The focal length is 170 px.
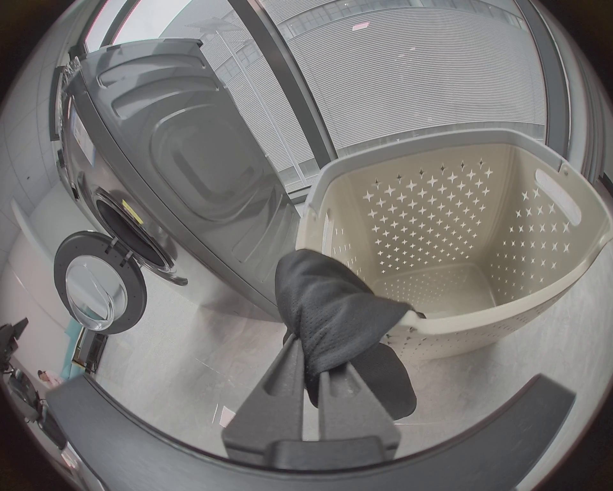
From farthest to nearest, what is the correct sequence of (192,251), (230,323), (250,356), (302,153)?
1. (302,153)
2. (230,323)
3. (250,356)
4. (192,251)

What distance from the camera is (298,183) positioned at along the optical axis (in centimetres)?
99.3

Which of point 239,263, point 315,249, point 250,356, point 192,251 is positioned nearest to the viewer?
point 315,249

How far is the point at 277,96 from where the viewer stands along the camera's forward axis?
0.607 metres

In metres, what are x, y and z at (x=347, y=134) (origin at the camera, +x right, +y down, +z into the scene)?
(0.203, -0.553, 0.721)

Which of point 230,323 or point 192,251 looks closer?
point 192,251

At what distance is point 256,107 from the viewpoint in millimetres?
667

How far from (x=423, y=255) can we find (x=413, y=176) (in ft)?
0.727

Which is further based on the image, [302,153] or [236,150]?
[302,153]

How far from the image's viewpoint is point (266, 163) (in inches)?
18.91

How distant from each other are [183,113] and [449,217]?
59.2 centimetres

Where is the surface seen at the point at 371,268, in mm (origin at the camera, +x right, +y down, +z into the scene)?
(167, 61, 413)

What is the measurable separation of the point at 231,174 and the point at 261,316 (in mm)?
419

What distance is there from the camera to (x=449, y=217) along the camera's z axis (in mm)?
274

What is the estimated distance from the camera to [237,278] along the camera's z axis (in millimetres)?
341

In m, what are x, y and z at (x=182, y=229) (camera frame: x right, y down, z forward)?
(-0.216, -0.026, 0.245)

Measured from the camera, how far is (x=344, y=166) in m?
0.251

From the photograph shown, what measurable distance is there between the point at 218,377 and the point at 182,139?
27.33 inches

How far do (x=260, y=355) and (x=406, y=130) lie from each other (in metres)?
1.115

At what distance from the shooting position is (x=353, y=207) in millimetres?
296

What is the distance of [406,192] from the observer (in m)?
0.265

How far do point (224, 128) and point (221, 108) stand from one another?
0.211 ft

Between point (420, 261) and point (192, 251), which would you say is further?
point (420, 261)
